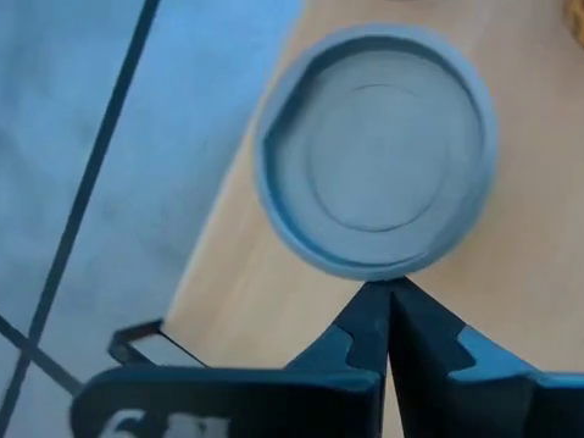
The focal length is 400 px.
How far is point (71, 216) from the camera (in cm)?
162.8
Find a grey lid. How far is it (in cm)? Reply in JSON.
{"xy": [376, 133], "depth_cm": 10.4}
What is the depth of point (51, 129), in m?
1.65
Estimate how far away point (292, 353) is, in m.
0.20
